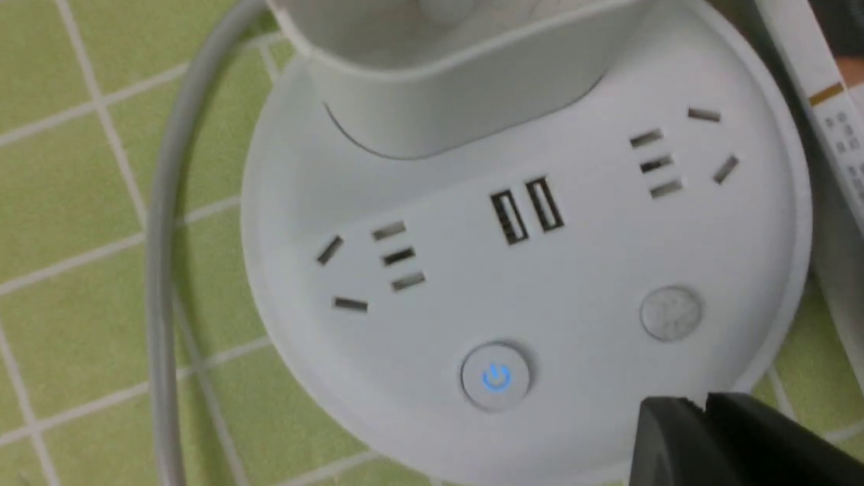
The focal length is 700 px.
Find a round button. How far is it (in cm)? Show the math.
Location: (495, 367)
Opposite edges: (495, 343), (495, 411)
Size in the image = 411 - 343 = 68 px
Physical size: about 1.5 cm
Distance = focal length * physical size / size in the image = 700 * 1.5 / 68 = 15.4 cm
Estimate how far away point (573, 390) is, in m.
0.156
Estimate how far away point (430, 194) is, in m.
0.156
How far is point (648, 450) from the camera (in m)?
0.110
